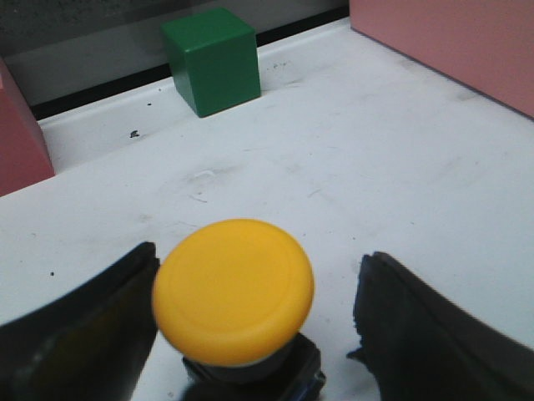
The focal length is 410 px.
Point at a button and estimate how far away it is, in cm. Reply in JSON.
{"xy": [234, 291], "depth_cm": 9.2}
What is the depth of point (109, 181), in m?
0.24
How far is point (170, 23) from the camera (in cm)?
27.5
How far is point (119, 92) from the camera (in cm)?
31.5
